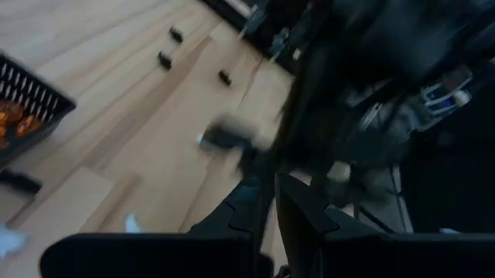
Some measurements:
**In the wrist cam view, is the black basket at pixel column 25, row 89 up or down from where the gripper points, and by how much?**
0.018 meters up.

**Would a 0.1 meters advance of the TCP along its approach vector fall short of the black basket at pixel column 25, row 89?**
Yes.

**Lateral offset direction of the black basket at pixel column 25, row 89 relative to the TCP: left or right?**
Left.

